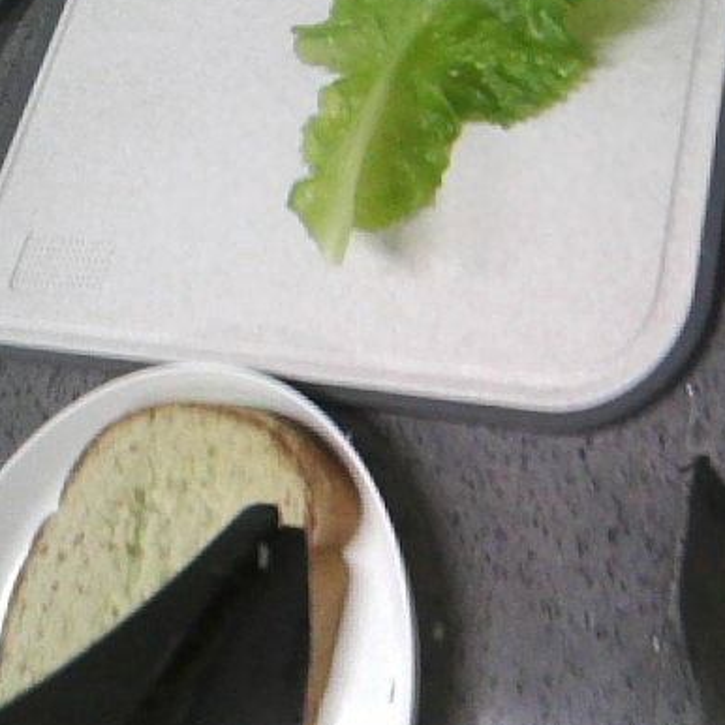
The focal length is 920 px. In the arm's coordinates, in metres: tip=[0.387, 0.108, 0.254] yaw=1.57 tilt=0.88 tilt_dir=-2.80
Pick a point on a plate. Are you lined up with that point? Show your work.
Plate: pixel (374, 633)
Going straight down, the gripper lands at: (709, 660)
Gap right in the image ≈ -0.089 m
Gap up in the image ≈ 0.011 m
Image right, in the arm's axes = (cos(yaw), sin(yaw)) = (cos(1.57), sin(1.57)) = (0.001, 1.000)
Image up, in the arm's axes = (-sin(yaw), cos(yaw)) = (-1.000, 0.001)
Move = gap right · image right + gap up · image up = -0.089 · (0.001, 1.000) + 0.011 · (-1.000, 0.001) = (-0.011, -0.089) m
Target = tip + move = (0.387, 0.108) + (-0.011, -0.089) = (0.376, 0.019) m
Length of the move = √((-0.011)² + (-0.089)²) = 0.090 m
Lined up (within 0.02 m)? 0.090 ≥ 0.02, so no
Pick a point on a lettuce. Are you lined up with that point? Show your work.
Lettuce: pixel (449, 42)
Going straight down, the gripper lands at: (709, 660)
Gap right in the image ≈ -0.055 m
Gap up in the image ≈ 0.194 m
Image right, in the arm's axes = (cos(yaw), sin(yaw)) = (cos(1.57), sin(1.57)) = (0.001, 1.000)
Image up, in the arm's axes = (-sin(yaw), cos(yaw)) = (-1.000, 0.001)
Move = gap right · image right + gap up · image up = -0.055 · (0.001, 1.000) + 0.194 · (-1.000, 0.001) = (-0.194, -0.055) m
Target = tip + move = (0.387, 0.108) + (-0.194, -0.055) = (0.193, 0.053) m
Length of the move = √((-0.194)² + (-0.055)²) = 0.202 m
Lined up (within 0.02 m)? 0.202 ≥ 0.02, so no
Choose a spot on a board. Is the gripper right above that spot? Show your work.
Board: pixel (515, 295)
Going straight down, the gripper lands at: (709, 660)
Gap right in the image ≈ -0.042 m
Gap up in the image ≈ 0.105 m
Image right, in the arm's axes = (cos(yaw), sin(yaw)) = (cos(1.57), sin(1.57)) = (0.001, 1.000)
Image up, in the arm's axes = (-sin(yaw), cos(yaw)) = (-1.000, 0.001)
Move = gap right · image right + gap up · image up = -0.042 · (0.001, 1.000) + 0.105 · (-1.000, 0.001) = (-0.105, -0.042) m
Target = tip + move = (0.387, 0.108) + (-0.105, -0.042) = (0.282, 0.066) m
Length of the move = √((-0.105)² + (-0.042)²) = 0.113 m
Lined up (within 0.02 m)? 0.113 ≥ 0.02, so no
